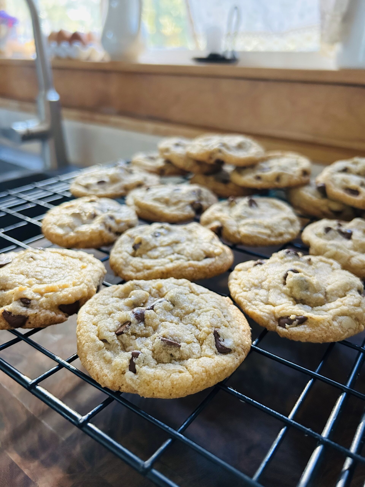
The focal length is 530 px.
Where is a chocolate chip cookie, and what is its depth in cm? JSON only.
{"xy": [161, 337], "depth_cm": 23.4}
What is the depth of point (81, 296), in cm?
26.8
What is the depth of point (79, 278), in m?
0.278
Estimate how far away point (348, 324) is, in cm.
25.2
